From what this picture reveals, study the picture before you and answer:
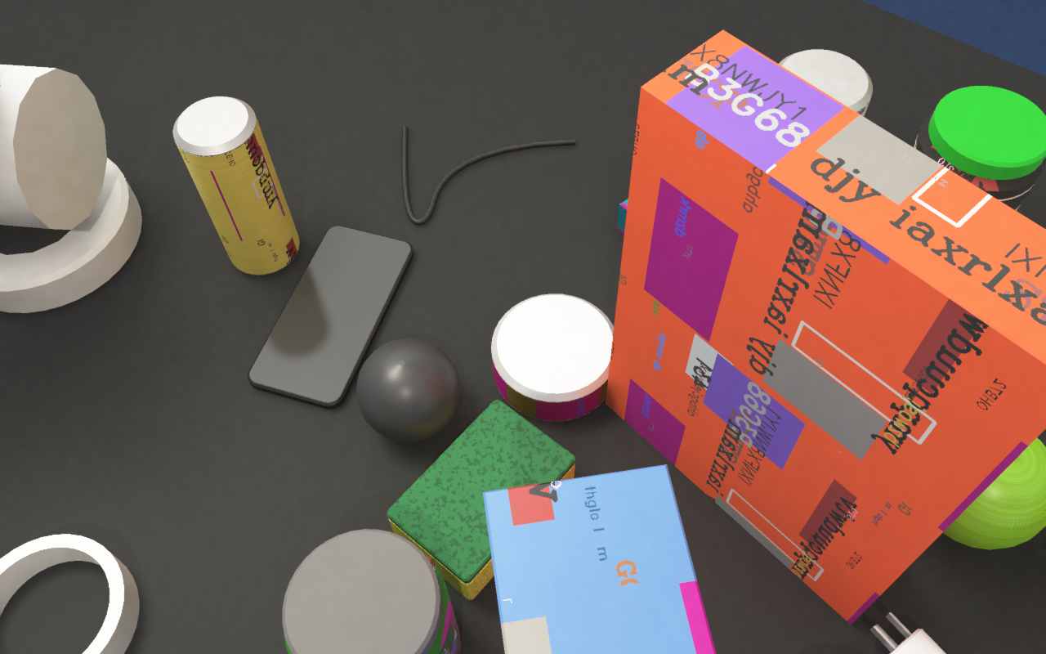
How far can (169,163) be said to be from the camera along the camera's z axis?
29.65 inches

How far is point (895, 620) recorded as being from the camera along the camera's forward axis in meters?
0.519

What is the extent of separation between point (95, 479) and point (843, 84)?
1.828 feet

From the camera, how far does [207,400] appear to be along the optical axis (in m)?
0.631

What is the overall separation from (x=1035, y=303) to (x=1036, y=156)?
286mm

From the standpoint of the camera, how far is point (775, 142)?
36.9 centimetres

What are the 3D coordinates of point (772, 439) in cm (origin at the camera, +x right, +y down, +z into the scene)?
(13.0, 5.9, 48.0)

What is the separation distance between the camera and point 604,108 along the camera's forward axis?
0.778m

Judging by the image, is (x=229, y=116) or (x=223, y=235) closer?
(x=229, y=116)

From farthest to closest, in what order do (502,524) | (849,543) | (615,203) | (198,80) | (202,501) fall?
(198,80) → (615,203) → (202,501) → (849,543) → (502,524)

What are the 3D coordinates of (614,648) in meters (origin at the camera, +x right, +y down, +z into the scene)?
(0.026, 0.093, 0.266)

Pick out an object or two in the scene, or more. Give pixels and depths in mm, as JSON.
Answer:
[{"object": "sponge", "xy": [458, 488], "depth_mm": 551}]

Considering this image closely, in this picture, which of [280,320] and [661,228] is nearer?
[661,228]

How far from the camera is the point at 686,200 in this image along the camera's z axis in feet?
1.353

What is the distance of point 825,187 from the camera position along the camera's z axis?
13.98 inches

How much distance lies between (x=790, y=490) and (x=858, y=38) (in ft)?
1.630

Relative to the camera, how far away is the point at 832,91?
2.000ft

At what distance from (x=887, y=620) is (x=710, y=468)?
0.134 meters
